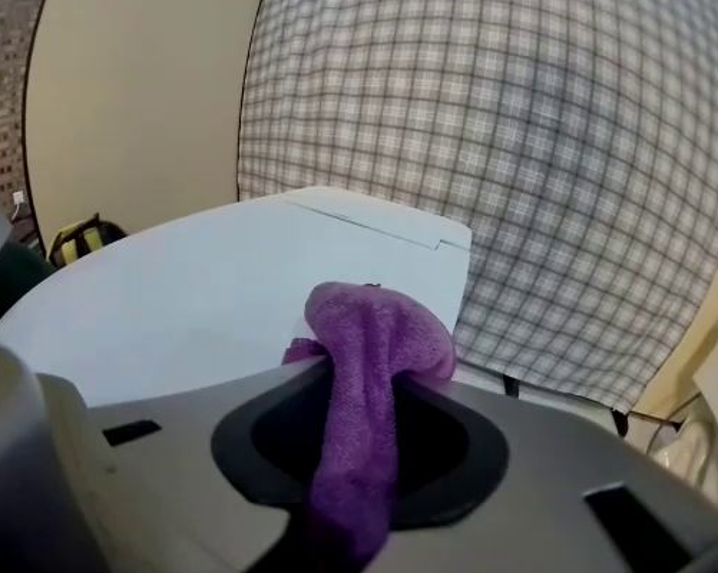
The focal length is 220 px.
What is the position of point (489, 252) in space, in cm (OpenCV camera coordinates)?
(35.5, -8.6, 52.5)

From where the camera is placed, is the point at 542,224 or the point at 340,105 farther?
the point at 340,105

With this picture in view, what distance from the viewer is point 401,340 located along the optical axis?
11.2 centimetres

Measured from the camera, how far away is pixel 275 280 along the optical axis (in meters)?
0.208

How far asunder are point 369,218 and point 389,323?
0.300 metres

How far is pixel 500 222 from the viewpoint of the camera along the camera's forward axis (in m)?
0.476

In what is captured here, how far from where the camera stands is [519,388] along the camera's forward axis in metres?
0.656

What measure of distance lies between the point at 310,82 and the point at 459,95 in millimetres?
498

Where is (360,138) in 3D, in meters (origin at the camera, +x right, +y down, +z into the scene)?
(0.000, -0.435, 0.548)

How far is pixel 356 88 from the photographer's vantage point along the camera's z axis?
48.2cm

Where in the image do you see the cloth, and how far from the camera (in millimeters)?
(369, 363), 106 millimeters

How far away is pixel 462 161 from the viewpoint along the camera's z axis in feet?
1.482

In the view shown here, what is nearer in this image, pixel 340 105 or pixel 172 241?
pixel 172 241

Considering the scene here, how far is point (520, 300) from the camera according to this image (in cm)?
53.5

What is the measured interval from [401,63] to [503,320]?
800 millimetres

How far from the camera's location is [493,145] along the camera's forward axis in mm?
399

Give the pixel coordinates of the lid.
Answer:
(184, 304)

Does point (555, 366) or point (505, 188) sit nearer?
point (505, 188)

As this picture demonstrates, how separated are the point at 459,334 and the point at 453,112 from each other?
26.07 inches
